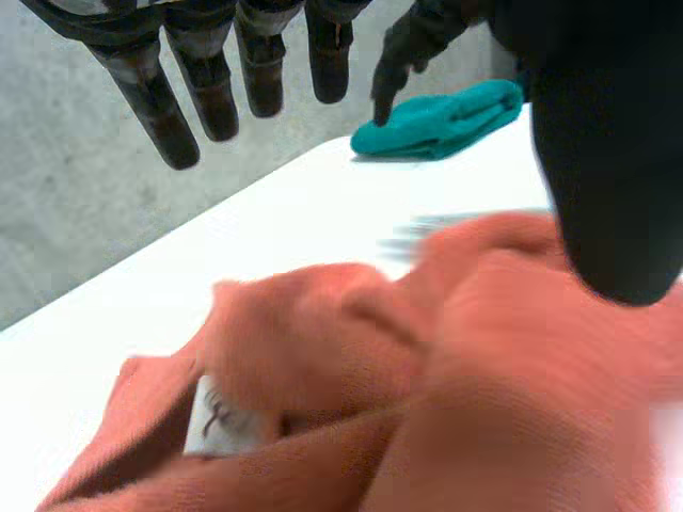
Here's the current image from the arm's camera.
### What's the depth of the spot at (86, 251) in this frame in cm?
63.8 centimeters.

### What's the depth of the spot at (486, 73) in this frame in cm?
153.1 centimeters.

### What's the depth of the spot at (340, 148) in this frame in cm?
83.2 centimeters.

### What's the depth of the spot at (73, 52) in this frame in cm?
60.2 centimeters.

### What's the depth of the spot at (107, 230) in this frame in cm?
65.5 centimeters.

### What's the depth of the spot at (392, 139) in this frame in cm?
59.7 centimeters.

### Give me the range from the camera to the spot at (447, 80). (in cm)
133.6 centimeters.

